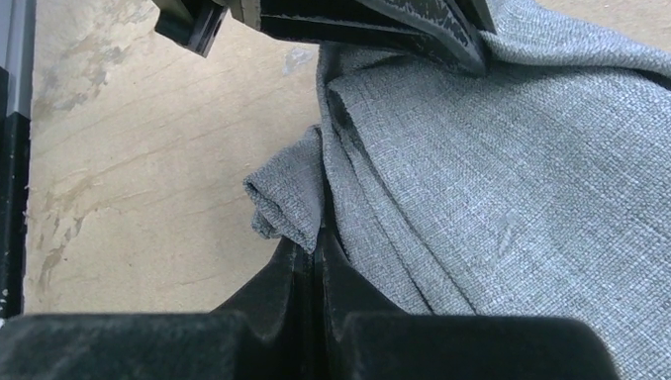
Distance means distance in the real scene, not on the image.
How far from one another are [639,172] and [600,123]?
1.7 cm

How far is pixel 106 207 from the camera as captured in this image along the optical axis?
0.708 ft

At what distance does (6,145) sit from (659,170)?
0.349m

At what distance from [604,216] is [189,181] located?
164mm

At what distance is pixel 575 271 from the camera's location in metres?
0.115

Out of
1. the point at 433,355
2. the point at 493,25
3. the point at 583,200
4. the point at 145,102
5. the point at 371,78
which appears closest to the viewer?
the point at 433,355

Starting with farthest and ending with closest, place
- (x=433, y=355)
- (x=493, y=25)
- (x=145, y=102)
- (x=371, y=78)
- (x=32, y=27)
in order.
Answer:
1. (x=32, y=27)
2. (x=145, y=102)
3. (x=371, y=78)
4. (x=493, y=25)
5. (x=433, y=355)

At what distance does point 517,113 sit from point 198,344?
130mm

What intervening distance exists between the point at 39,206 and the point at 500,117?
0.247 m

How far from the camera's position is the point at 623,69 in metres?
0.126

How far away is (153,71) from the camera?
0.258 meters

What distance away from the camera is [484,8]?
132 mm

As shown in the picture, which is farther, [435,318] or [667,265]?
[667,265]

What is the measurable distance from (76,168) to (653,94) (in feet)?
0.874

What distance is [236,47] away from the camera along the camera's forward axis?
23.7 centimetres

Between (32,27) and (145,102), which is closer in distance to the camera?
(145,102)

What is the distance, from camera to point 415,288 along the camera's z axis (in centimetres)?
13.1

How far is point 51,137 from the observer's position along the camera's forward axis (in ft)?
0.884

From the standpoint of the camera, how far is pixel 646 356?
101 mm

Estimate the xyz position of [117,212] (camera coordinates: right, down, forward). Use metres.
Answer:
(-0.110, 0.011, 0.210)

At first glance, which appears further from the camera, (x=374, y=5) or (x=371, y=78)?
(x=371, y=78)

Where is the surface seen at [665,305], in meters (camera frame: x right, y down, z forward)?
(0.077, 0.027, 0.103)

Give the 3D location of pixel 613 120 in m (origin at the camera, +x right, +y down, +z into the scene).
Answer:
(0.075, -0.019, 0.120)
